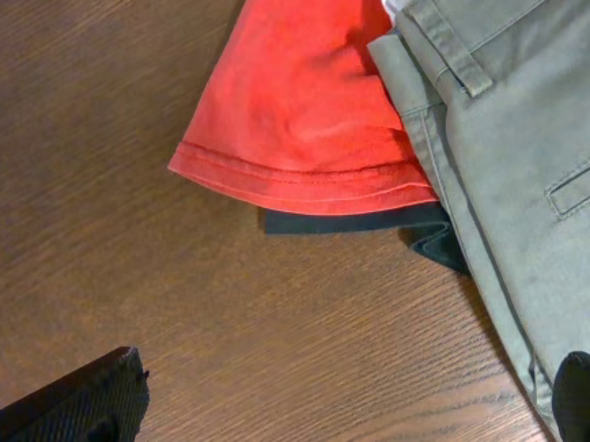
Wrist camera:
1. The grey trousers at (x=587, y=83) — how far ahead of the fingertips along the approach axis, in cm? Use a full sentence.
For the fingertips to be even with the grey trousers at (x=587, y=83), the arm must advance 12.0 centimetres.
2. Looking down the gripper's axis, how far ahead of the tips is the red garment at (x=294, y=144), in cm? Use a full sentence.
The fingertips would draw level with the red garment at (x=294, y=144) after a forward move of 14.0 centimetres.
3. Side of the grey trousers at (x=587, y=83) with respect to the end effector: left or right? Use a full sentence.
Horizontally, the grey trousers at (x=587, y=83) is offset from the gripper to the right.
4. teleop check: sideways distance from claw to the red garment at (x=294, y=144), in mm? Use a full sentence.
Lining my fingers up with the red garment at (x=294, y=144) takes a sideways move of 28 millimetres left.
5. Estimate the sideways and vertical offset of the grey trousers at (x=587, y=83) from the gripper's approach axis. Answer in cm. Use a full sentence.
The alignment correction needed for the grey trousers at (x=587, y=83) in the gripper's frame is 10.0 centimetres right and 4.4 centimetres up.
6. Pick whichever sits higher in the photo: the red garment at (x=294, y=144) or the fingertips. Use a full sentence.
In the photo, the red garment at (x=294, y=144) appears higher than the fingertips.
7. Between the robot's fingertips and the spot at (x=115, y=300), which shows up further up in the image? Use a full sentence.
In the image, the spot at (x=115, y=300) appears further up.
